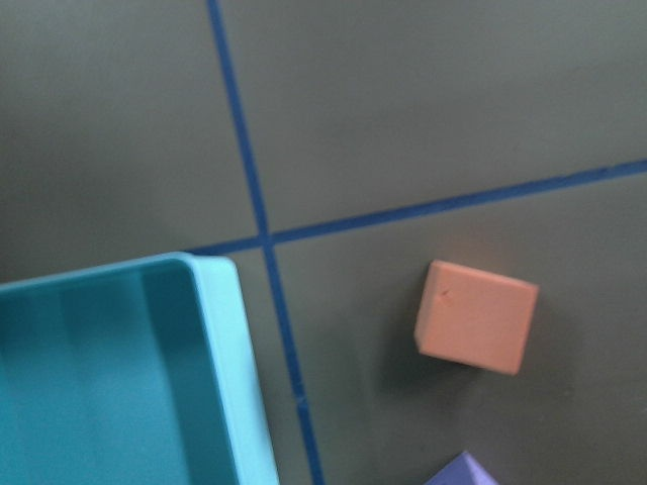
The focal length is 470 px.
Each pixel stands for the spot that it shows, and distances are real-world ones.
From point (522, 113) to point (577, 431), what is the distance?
0.811ft

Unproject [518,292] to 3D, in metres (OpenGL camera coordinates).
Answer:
(0.125, -0.031, -0.304)

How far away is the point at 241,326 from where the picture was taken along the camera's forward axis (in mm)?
360

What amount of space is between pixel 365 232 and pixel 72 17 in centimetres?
30.2

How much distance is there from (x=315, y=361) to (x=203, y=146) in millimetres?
197

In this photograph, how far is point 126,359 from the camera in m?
0.395

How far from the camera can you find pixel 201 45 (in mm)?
379

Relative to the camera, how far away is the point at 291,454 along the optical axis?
38.4 centimetres

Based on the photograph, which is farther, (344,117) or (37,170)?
(37,170)

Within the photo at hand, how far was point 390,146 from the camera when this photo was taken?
1.200ft

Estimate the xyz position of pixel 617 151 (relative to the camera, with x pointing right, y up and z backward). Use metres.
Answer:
(0.218, 0.070, -0.348)

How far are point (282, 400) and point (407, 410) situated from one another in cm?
10.1

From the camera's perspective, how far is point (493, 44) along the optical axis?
35.5cm

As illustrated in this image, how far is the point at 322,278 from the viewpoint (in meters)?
0.376

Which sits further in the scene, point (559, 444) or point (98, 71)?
point (98, 71)

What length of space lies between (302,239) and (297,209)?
0.025 m

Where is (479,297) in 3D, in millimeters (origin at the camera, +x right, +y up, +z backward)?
(102, -34, -307)

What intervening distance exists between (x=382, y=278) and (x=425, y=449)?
0.140 meters

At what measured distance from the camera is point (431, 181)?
364 mm

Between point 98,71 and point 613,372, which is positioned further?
point 98,71

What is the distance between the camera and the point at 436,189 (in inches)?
14.31
